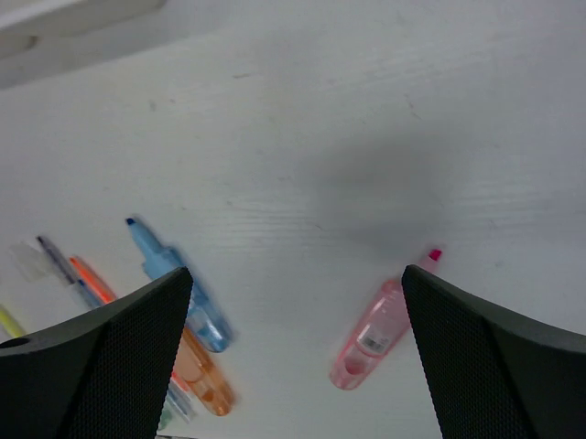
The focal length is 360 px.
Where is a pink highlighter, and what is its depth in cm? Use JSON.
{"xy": [383, 324], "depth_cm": 22.1}
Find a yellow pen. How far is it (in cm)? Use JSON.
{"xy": [9, 324], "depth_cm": 31.5}
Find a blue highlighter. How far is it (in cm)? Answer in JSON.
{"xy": [204, 322], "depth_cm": 25.4}
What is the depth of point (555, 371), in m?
0.062
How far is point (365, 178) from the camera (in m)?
0.206
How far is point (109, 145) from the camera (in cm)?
24.2
